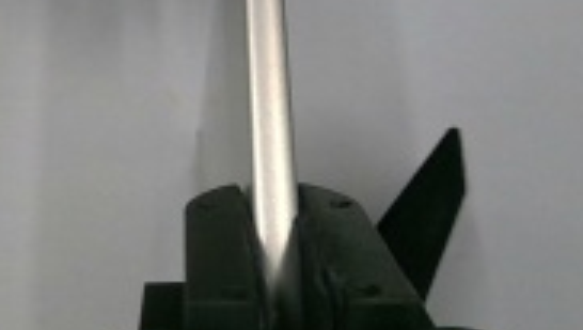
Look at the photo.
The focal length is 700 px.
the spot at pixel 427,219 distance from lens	25.7 centimetres
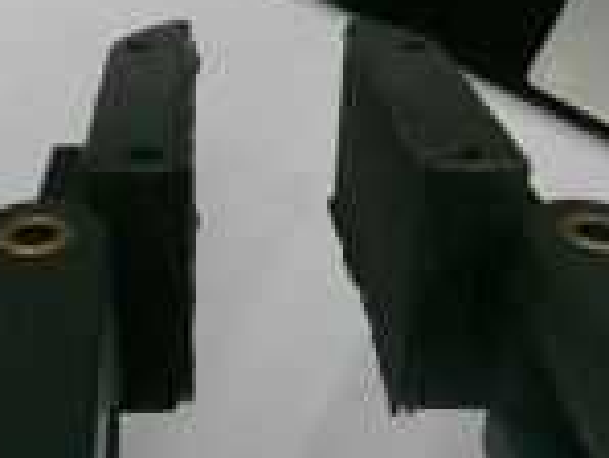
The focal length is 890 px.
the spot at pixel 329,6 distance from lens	20.2 centimetres
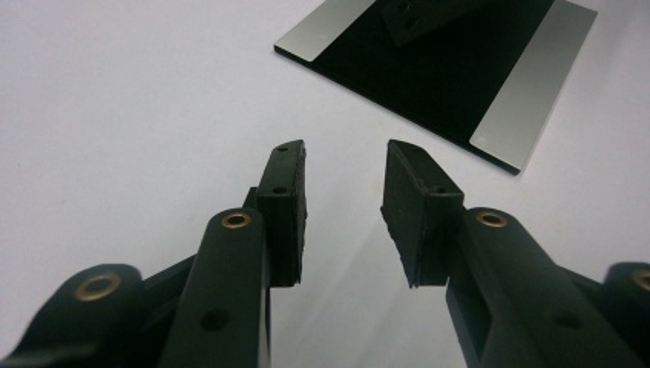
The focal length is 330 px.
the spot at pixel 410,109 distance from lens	18.8 centimetres
